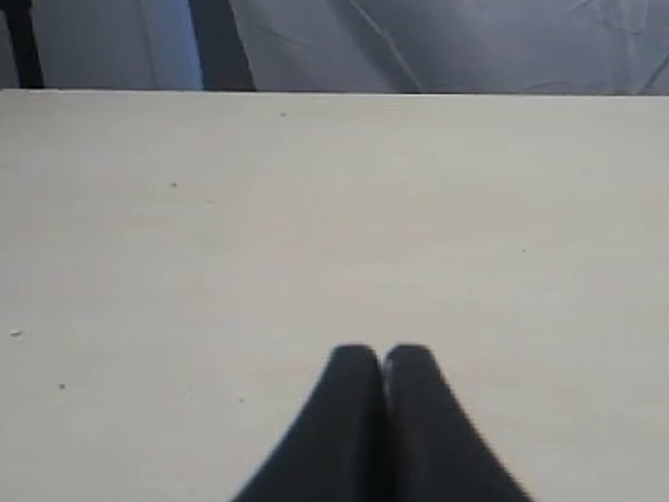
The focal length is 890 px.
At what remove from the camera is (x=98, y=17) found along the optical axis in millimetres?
1005

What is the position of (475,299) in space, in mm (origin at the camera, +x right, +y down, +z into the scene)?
(73, 25, 463)

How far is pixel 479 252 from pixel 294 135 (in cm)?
20.4

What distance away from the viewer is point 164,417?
16.17 inches

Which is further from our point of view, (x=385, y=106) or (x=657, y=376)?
(x=385, y=106)

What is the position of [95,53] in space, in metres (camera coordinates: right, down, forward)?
(-0.275, -0.228, 1.027)

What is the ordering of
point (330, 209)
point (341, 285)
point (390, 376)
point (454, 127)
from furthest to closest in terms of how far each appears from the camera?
point (454, 127) > point (330, 209) > point (341, 285) > point (390, 376)

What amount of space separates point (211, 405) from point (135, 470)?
1.76 inches

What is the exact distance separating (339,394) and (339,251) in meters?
0.41

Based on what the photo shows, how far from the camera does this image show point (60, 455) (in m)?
0.40

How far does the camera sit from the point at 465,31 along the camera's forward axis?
84.9 centimetres

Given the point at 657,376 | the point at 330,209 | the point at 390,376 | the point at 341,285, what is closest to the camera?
the point at 390,376

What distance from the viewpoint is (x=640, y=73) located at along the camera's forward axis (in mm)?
813

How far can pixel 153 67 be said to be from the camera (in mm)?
1037

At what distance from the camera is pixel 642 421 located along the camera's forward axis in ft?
1.26

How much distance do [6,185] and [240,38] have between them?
43.3 cm

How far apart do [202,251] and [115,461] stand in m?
0.16

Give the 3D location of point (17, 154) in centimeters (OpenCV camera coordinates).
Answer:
(-22.7, -7.0, 65.1)

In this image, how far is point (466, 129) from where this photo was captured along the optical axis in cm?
63.3

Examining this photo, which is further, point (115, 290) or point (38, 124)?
point (38, 124)

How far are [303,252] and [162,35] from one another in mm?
584

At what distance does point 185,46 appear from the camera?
101.2cm

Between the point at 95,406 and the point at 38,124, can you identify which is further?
the point at 38,124
